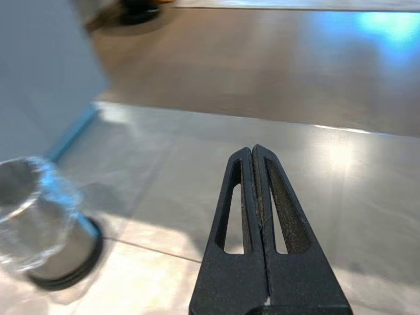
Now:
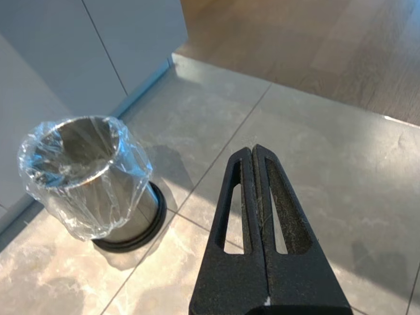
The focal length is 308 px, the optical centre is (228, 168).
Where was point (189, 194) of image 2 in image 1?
[127, 220]
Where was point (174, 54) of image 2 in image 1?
[97, 102]
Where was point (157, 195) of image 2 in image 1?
[94, 228]
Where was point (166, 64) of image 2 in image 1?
[89, 111]
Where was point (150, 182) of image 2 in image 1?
[86, 215]
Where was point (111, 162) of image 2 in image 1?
[37, 193]
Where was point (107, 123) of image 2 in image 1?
[31, 161]
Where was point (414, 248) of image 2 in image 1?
[328, 223]
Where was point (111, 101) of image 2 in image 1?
[37, 149]
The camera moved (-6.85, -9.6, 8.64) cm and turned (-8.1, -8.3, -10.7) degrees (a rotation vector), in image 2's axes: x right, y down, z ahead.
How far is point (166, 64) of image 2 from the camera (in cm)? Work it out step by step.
Match in image 1: (89, 111)
Lens distortion: small
With the camera's turn undone = (89, 111) rotated by (8.1, 8.3, 10.7) degrees = (152, 48)
Parallax in y = 48 - 64 = -16 px
Pixels from centre = 48 - 168 = -120 px
Depth = (focal length · move down - pixels from centre · move ahead) / parallax = (308 · (-9.6) - (-120) · 8.64) / (-16) = (-2956.8 - (-1036.8)) / (-16) = -1920 / (-16) = 120.0 cm
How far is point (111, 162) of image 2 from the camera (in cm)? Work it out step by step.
Match in image 1: (37, 193)
Lens distortion: small
With the camera's turn undone = (37, 193) rotated by (8.1, 8.3, 10.7) degrees = (96, 120)
Parallax in y = 120 - 162 = -42 px
Pixels from centre = 120 - 168 = -48 px
Depth = (focal length · move down - pixels from centre · move ahead) / parallax = (308 · (-9.6) - (-48) · 8.64) / (-42) = (-2956.8 - (-414.72)) / (-42) = -2542.08 / (-42) = 60.5 cm
